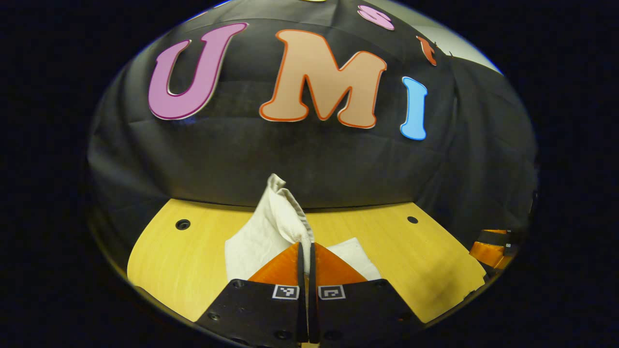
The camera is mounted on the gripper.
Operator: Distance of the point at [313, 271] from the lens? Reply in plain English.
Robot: In camera coordinates, the point at [313, 271] has a depth of 9.1 centimeters.
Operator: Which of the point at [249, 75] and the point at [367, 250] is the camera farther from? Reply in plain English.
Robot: From the camera's viewpoint, the farther of the point at [249, 75] and the point at [367, 250] is the point at [367, 250].
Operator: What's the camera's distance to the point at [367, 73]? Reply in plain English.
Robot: The distance between the lens and the point at [367, 73] is 29.7 centimeters.
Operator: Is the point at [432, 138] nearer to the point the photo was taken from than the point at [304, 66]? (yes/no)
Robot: No
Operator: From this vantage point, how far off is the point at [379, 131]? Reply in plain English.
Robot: The distance from the camera to the point at [379, 131] is 40.1 centimeters.
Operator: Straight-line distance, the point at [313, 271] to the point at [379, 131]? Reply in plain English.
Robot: Between the point at [313, 271] and the point at [379, 131], the distance is 43.5 centimeters.
